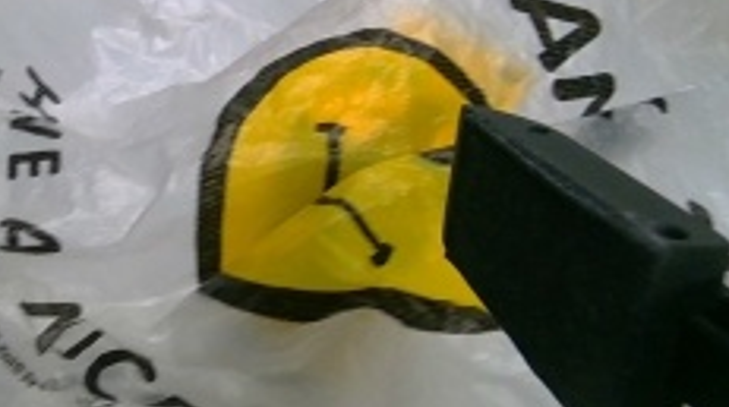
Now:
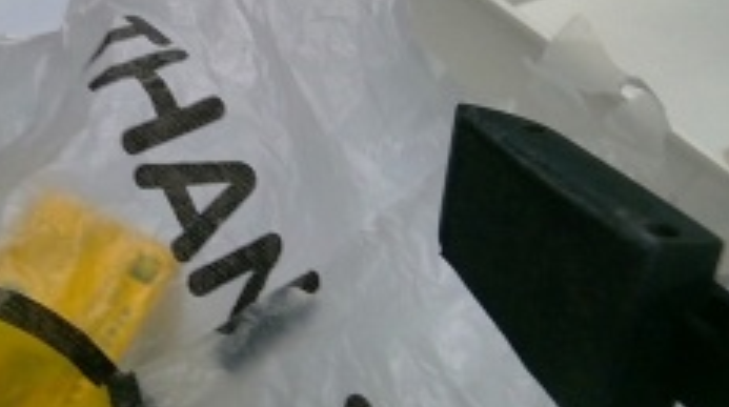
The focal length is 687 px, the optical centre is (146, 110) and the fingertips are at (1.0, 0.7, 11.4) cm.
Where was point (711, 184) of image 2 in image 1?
out of view
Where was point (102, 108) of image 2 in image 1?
out of view
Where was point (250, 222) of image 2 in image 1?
[594, 59]
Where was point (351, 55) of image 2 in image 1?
out of view
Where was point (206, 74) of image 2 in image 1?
out of view
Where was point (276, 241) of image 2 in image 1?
[611, 80]
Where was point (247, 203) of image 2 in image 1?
[592, 44]
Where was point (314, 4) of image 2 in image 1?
out of view
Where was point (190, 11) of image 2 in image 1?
out of view
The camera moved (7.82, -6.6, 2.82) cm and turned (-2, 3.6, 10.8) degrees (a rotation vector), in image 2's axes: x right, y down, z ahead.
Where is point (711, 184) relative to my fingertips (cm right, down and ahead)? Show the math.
In image 1: out of view, so can't triangulate
Depth by eye ≈ 22.4 cm
Right of the camera ≈ 18.7 cm
Down from the camera ≈ 2.4 cm
From the fingertips = (right, down, depth) − fingertips = (18.7, 2.4, 22.4) − (1.0, 0.7, 11.4) = (17.7, 1.7, 11.0) cm
Is that point where the fingertips would close? no
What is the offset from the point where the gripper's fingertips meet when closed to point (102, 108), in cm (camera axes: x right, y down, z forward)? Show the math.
In image 1: out of view, so can't triangulate
Depth by eye ≈ 16.4 cm
Right of the camera = (x − centre x) × depth / focal length = (102 − 146) × 16.4 / 687 = -1.1 cm
Down from the camera = (y − centre y) × depth / focal length = (108 − 110) × 16.4 / 687 = 0.0 cm
From the fingertips = (right, down, depth) − fingertips = (-1.1, 0.0, 16.4) − (1.0, 0.7, 11.4) = (-2.1, -0.7, 5.0) cm
Is that point where the fingertips would close? no
